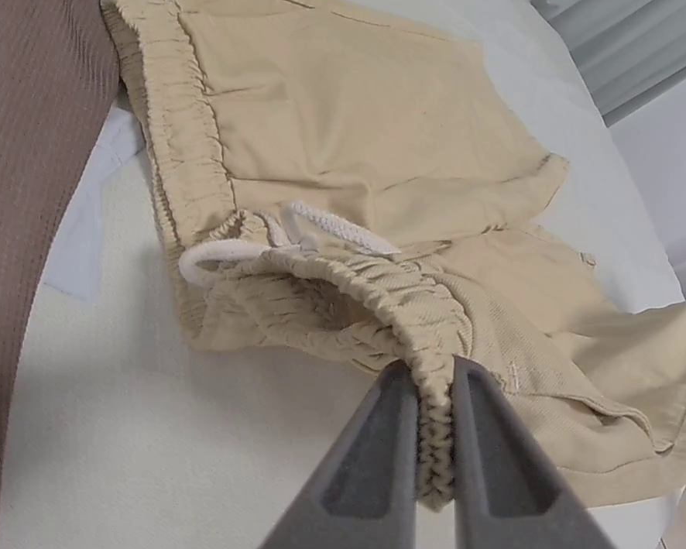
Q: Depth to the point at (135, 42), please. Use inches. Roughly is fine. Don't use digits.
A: Six inches
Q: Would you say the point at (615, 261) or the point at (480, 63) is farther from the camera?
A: The point at (615, 261)
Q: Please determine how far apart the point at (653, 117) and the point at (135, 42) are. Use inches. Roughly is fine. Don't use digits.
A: Ninety-three inches
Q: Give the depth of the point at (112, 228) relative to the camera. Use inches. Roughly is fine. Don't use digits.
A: Six inches
